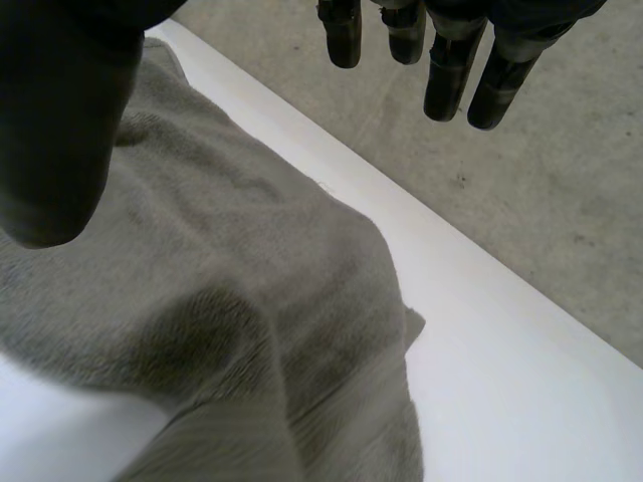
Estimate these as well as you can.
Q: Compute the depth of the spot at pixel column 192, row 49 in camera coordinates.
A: 790 mm.
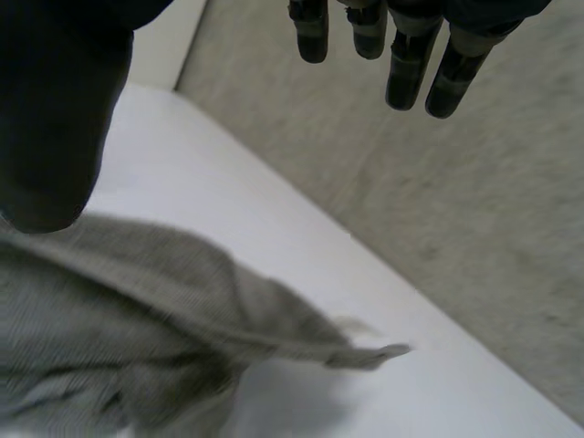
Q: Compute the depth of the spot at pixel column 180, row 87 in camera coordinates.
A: 982 mm.
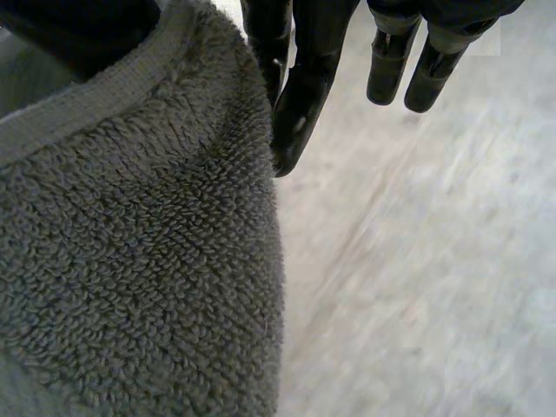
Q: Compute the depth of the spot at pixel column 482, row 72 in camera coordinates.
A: 813 mm.
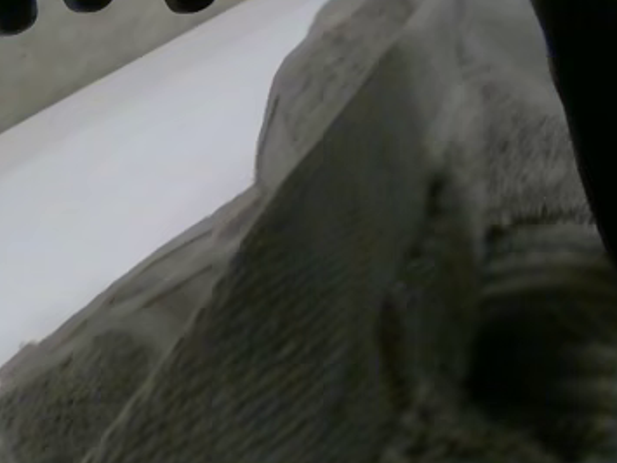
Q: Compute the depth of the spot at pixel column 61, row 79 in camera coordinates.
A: 671 mm.
